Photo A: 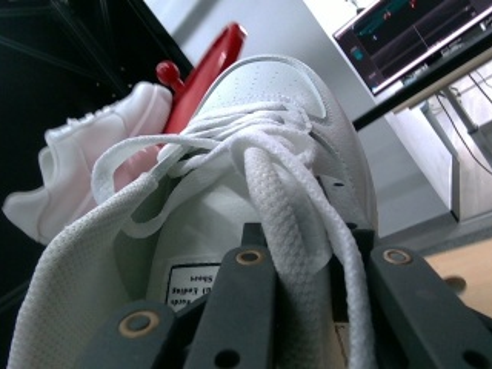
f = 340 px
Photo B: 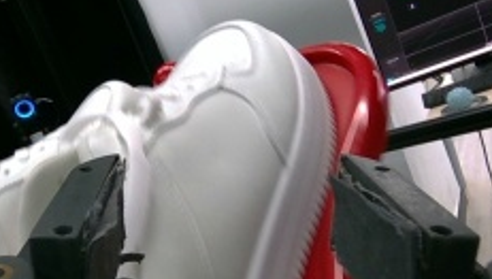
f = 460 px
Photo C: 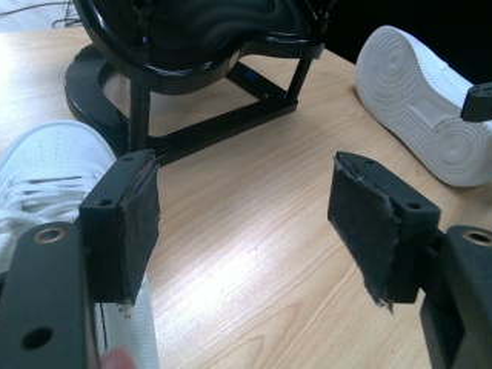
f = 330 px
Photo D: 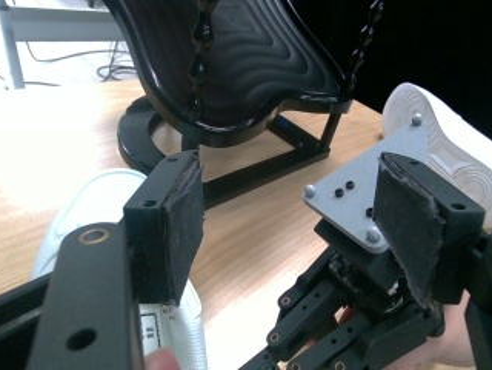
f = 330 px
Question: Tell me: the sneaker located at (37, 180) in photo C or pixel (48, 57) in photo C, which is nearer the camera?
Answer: The sneaker located at (37, 180) in photo C, by the look of it.

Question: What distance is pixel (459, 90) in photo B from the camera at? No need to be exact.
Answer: Depth: 50 inches.

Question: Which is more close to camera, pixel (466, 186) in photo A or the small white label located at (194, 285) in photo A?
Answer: The small white label located at (194, 285) in photo A, by the look of it.

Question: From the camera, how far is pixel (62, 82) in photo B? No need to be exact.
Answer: 60 inches, roughly.

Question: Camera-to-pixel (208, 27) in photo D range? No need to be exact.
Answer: I'd say 10 inches.

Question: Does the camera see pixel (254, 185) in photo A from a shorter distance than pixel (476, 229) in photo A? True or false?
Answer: true

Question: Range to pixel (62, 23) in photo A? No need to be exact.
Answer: About 63 inches.

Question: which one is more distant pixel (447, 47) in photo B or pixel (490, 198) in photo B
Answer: Pixel (490, 198) in photo B, by depth.

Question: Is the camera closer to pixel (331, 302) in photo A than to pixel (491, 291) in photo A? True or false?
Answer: true

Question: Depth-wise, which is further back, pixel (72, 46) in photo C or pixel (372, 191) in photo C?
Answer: It's pixel (72, 46) in photo C.

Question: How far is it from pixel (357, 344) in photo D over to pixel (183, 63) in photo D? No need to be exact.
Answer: approx 11 inches

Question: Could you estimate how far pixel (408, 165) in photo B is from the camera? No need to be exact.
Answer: It's 64 inches away.

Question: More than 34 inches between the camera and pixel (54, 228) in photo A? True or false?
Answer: false

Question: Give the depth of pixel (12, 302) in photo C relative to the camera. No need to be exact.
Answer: Somewhere near 2 inches.

